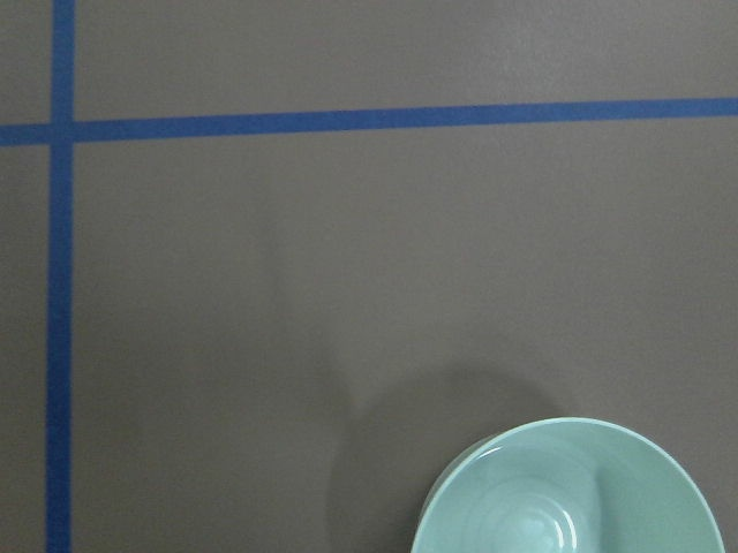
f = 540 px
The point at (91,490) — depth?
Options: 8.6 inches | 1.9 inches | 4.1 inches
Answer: 8.6 inches
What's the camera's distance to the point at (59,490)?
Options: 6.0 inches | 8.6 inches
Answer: 8.6 inches
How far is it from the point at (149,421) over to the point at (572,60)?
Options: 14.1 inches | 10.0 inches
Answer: 10.0 inches
